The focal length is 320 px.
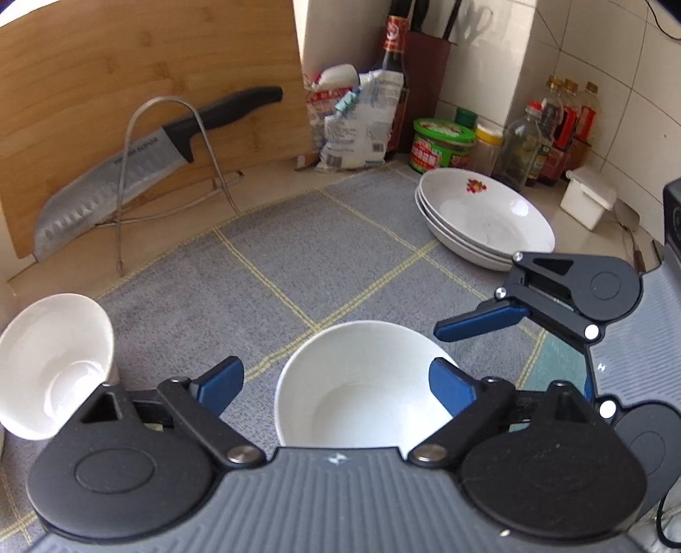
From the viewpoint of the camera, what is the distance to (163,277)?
0.850 feet

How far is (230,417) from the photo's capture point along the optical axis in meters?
0.18

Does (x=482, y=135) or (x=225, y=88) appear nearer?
(x=225, y=88)

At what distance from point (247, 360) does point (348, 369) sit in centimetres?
8.3

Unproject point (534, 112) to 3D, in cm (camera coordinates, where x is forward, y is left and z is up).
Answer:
(39.7, -32.5, 28.3)

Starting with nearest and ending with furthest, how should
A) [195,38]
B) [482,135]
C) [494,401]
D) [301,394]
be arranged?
[494,401] < [301,394] < [195,38] < [482,135]

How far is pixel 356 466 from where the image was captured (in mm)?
52

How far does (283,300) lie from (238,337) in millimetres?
51

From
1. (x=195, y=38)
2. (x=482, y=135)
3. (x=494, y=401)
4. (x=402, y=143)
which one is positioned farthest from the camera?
(x=402, y=143)

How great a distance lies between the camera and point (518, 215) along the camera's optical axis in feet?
1.22

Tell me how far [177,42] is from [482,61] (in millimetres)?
486

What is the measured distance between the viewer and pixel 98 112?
194 millimetres

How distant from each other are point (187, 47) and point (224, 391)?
0.32 m

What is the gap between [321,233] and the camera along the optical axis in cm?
33.2

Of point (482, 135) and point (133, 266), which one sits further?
point (482, 135)

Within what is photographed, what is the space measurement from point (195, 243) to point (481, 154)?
454mm

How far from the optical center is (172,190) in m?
0.27

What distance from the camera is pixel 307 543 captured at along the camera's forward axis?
1.29 inches

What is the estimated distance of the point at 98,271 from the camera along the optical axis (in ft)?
0.83

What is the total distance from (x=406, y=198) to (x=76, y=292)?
1.338 feet

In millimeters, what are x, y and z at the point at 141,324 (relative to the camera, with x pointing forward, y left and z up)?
(221, 160, -34)

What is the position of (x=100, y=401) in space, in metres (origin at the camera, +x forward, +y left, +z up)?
(0.072, 0.074, -0.037)
